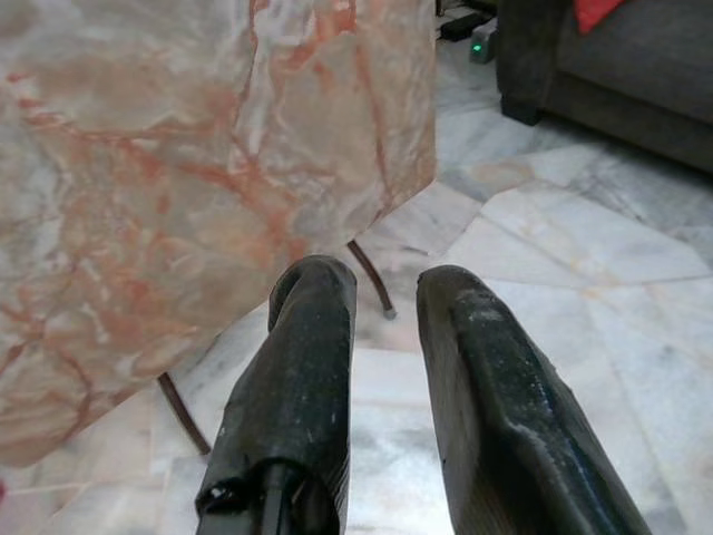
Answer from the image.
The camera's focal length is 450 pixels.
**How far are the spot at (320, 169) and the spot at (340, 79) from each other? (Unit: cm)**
14.1 cm.

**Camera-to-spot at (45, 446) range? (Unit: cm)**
65.0 cm.

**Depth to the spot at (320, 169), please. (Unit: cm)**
73.6 cm.

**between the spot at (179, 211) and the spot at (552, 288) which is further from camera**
The spot at (552, 288).

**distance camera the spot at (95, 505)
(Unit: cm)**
82.9 cm.

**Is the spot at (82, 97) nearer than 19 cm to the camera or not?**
No.

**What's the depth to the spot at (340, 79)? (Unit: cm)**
67.3 cm.

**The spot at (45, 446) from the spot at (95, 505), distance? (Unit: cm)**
25.8 cm.

